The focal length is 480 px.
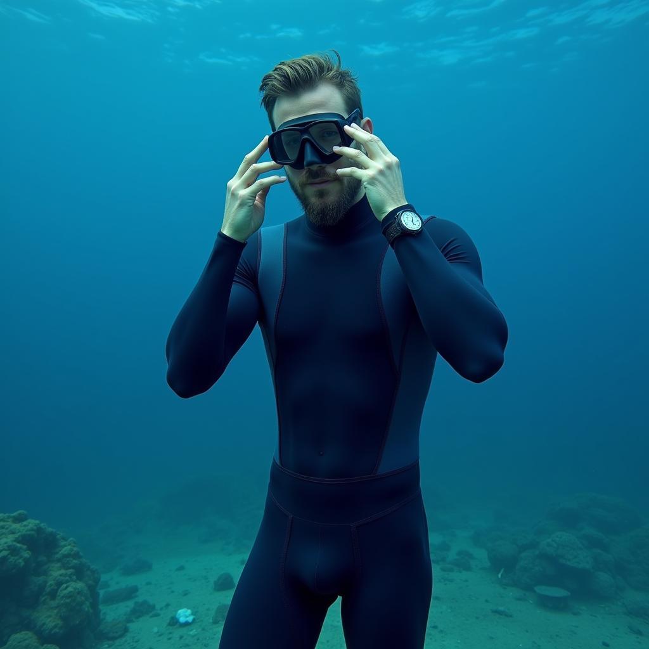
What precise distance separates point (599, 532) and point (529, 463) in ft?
71.5

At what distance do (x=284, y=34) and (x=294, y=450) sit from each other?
3827cm

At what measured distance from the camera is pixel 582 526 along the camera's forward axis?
44.4 ft

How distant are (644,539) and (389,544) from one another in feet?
46.7

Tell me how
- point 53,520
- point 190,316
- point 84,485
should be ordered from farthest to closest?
1. point 84,485
2. point 53,520
3. point 190,316

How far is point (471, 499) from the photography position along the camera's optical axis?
21859 mm

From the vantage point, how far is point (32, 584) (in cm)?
756

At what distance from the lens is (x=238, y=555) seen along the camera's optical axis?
44.8 ft

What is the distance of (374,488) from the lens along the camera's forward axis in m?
2.12

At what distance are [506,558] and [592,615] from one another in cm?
220

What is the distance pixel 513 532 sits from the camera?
14.0m

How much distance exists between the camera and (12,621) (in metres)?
7.21

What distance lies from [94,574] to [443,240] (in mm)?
9697

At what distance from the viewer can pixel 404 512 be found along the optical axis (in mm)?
2162

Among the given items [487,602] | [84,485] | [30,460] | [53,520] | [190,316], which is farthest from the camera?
[30,460]

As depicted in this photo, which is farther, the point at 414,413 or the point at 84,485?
the point at 84,485

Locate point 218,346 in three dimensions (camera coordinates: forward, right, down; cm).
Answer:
(200, -44, 9)

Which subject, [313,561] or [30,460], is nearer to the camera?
[313,561]

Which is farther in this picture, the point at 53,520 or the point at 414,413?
the point at 53,520

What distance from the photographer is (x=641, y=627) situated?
8.77 meters

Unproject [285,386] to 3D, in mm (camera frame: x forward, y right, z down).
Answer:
(2285, -186, 297)

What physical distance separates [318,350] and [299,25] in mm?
38133

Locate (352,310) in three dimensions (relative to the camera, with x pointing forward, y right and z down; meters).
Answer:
(2.15, 0.12, -0.06)
